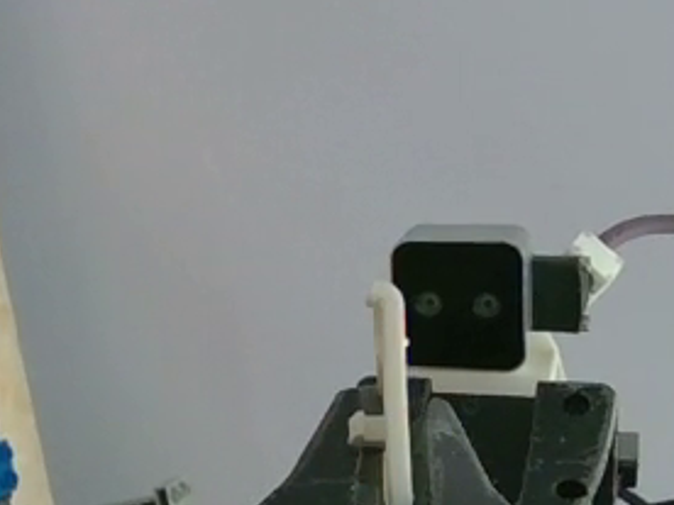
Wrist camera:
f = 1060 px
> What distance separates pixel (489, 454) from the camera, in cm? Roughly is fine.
~29 cm
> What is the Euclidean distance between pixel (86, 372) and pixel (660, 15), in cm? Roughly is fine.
~54 cm
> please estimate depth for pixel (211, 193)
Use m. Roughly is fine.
~0.87 m
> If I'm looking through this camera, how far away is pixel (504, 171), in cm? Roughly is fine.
~83 cm
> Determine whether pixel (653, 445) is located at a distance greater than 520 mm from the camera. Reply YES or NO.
YES
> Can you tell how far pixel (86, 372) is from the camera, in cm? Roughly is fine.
~88 cm
